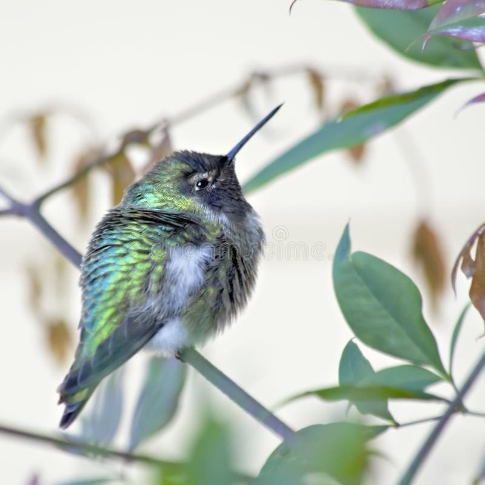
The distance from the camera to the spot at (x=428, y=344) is 8.0 inches.
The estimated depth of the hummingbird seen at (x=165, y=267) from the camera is 11.4 inches.
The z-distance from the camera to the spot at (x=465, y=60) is 8.8 inches.
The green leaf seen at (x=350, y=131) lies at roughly 9.4 inches from the camera.
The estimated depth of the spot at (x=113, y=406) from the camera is 8.5 inches.
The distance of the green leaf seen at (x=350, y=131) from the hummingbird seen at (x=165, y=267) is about 2.8 inches.
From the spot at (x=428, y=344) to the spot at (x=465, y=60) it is 2.2 inches.
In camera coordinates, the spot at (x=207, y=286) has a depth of 11.8 inches.
